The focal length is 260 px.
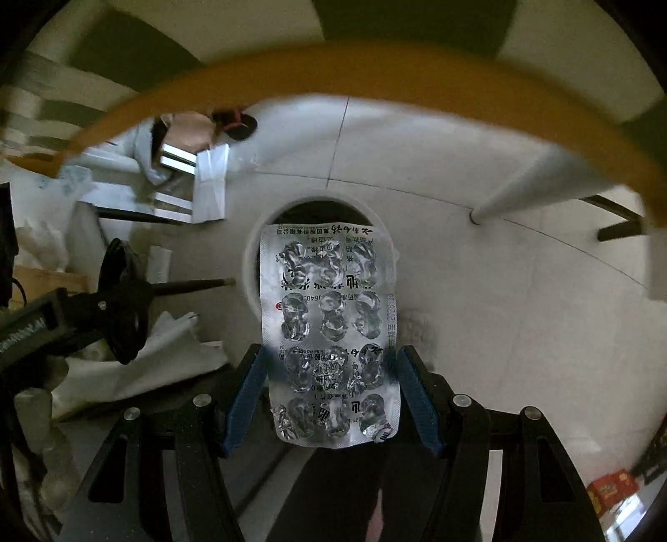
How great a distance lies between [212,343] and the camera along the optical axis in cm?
72.3

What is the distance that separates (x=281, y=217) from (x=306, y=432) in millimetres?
382

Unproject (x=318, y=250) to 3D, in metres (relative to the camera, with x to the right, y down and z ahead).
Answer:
(-0.008, -0.013, 0.104)

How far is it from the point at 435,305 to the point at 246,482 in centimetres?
60.4

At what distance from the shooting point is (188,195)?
0.77 metres

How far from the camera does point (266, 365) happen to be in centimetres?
9.9

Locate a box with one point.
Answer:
(52, 279)

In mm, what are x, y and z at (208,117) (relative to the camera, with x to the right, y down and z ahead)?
(-467, -595, 688)

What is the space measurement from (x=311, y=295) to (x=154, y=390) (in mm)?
662

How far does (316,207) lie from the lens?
414 millimetres

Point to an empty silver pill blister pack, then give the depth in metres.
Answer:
[329, 334], 0.100 metres

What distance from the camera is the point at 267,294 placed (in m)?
0.10

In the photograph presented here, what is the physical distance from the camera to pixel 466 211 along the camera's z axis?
0.56 meters

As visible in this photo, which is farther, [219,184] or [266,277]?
[219,184]

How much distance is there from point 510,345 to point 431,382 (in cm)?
62.8

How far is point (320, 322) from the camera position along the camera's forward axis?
100 millimetres

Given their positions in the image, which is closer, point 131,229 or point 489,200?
point 489,200

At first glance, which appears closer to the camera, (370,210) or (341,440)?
(341,440)

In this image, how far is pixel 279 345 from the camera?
9.9 cm

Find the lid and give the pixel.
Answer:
(121, 309)
